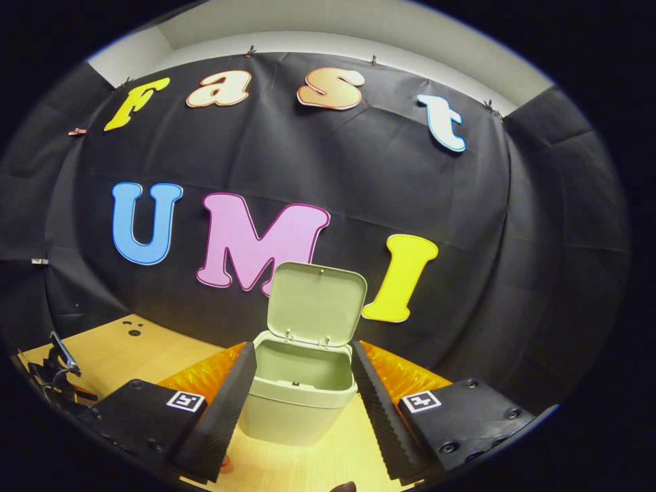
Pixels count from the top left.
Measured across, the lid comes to 19.4 cm.
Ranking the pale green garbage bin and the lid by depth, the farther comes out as the lid.
